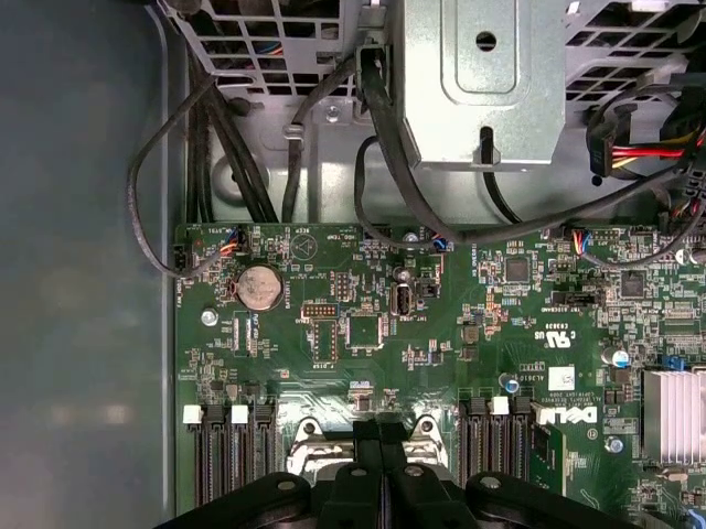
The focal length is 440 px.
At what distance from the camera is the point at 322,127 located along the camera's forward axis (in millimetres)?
219

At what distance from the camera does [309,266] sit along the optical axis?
20.5cm

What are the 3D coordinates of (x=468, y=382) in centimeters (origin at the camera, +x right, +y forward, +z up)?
(5.5, 20.9, -5.4)

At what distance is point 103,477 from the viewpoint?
0.474 ft

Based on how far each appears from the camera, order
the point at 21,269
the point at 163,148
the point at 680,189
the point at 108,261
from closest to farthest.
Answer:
the point at 21,269 → the point at 108,261 → the point at 163,148 → the point at 680,189

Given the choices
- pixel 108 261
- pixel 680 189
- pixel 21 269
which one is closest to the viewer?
pixel 21 269

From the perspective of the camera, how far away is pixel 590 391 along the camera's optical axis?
0.21 metres

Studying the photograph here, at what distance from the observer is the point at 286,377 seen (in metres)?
0.20

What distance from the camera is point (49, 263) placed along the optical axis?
11.8cm

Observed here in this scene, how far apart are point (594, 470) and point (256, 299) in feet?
0.60

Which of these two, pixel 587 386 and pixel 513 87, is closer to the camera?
pixel 513 87

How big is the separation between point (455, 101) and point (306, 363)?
0.435 feet

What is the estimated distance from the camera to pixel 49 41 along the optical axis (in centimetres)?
11.9

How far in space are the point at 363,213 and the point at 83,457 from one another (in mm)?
141

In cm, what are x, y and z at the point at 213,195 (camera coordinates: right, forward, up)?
(-7.0, 22.0, 3.8)

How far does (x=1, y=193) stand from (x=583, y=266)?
0.22m

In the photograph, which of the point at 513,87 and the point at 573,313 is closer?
the point at 513,87

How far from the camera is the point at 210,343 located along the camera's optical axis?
0.668 feet

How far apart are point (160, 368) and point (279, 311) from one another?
59mm

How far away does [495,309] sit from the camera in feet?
0.69

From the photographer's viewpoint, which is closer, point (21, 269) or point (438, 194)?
point (21, 269)

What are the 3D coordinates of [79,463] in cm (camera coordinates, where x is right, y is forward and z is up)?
(-8.3, 13.2, -5.9)
